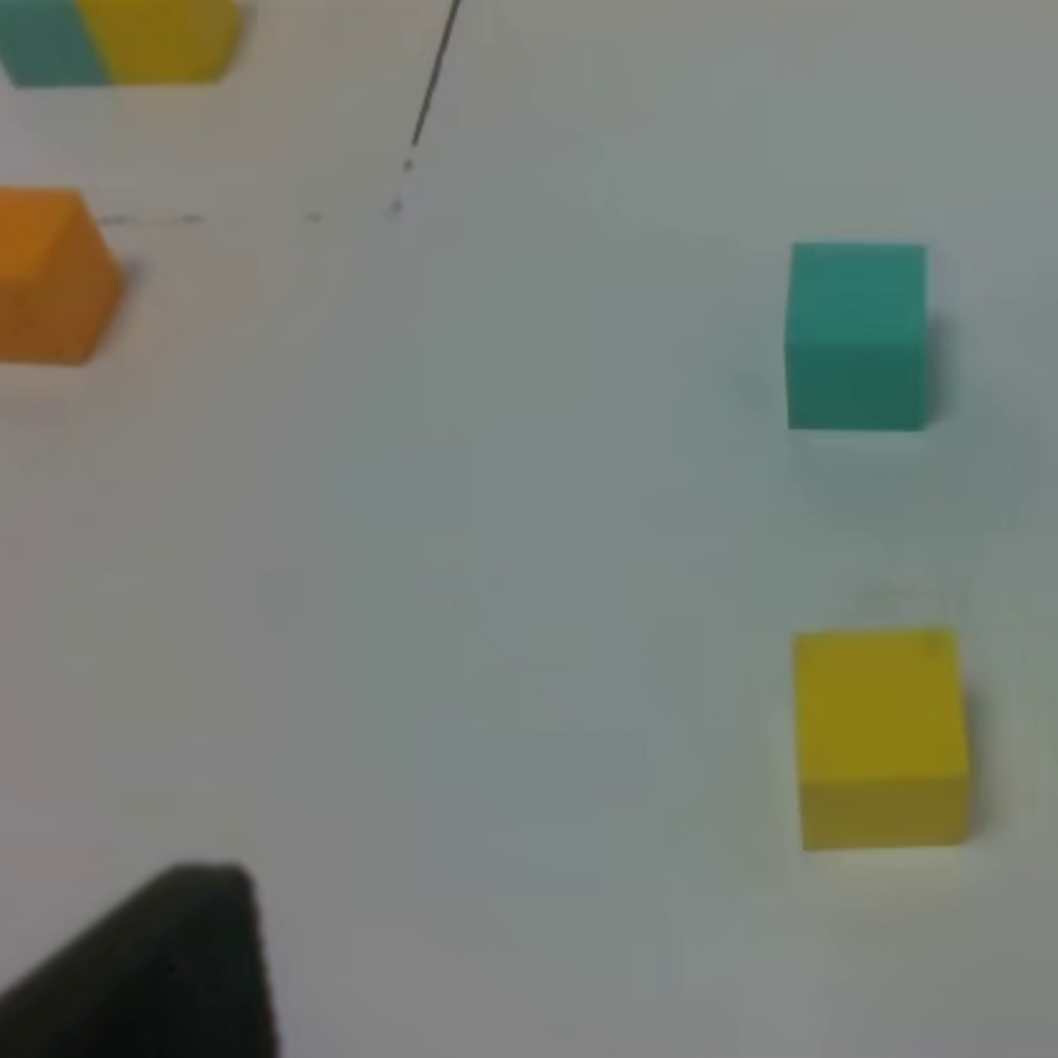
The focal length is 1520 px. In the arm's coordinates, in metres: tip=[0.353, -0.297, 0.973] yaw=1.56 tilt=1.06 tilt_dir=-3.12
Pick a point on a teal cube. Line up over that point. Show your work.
Teal cube: at (859, 334)
Spot straight below the gripper: below the picture
Error right in the picture ≈ 0.021 m
Error up in the picture ≈ 0.262 m
Picture right, in the arm's axes = (cos(yaw), sin(yaw)) = (cos(1.56), sin(1.56)) = (0.011, 1.000)
Picture up, in the arm's axes = (-sin(yaw), cos(yaw)) = (-1.000, 0.011)
Move = error right × picture right + error up × picture up = 0.021 × (0.011, 1.000) + 0.262 × (-1.000, 0.011) = (-0.262, 0.024) m
Goal = tip + move = (0.353, -0.297) + (-0.262, 0.024) = (0.091, -0.273) m
Length of the move = √((-0.262)² + 0.024²) = 0.263 m
Lined up already (within 0.02 m)? 0.263 ≥ 0.02, so no
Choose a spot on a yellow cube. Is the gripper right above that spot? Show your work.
Yellow cube: at (879, 733)
Spot straight below the gripper: below the picture
Error right in the picture ≈ 0.019 m
Error up in the picture ≈ 0.134 m
Picture right, in the arm's axes = (cos(yaw), sin(yaw)) = (cos(1.56), sin(1.56)) = (0.011, 1.000)
Picture up, in the arm's axes = (-sin(yaw), cos(yaw)) = (-1.000, 0.011)
Move = error right × picture right + error up × picture up = 0.019 × (0.011, 1.000) + 0.134 × (-1.000, 0.011) = (-0.134, 0.020) m
Goal = tip + move = (0.353, -0.297) + (-0.134, 0.020) = (0.219, -0.277) m
Length of the move = √((-0.134)² + 0.020²) = 0.135 m
Lined up (within 0.02 m)? 0.135 ≥ 0.02, so no
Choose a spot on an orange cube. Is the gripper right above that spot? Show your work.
Orange cube: at (26, 273)
Spot straight below the gripper: below the picture
Error right in the picture ≈ -0.224 m
Error up in the picture ≈ 0.296 m
Picture right, in the arm's axes = (cos(yaw), sin(yaw)) = (cos(1.56), sin(1.56)) = (0.011, 1.000)
Picture up, in the arm's axes = (-sin(yaw), cos(yaw)) = (-1.000, 0.011)
Move = error right × picture right + error up × picture up = -0.224 × (0.011, 1.000) + 0.296 × (-1.000, 0.011) = (-0.298, -0.221) m
Goal = tip + move = (0.353, -0.297) + (-0.298, -0.221) = (0.055, -0.518) m
Length of the move = √((-0.298)² + (-0.221)²) = 0.371 m
Lined up (within 0.02 m)? 0.371 ≥ 0.02, so no
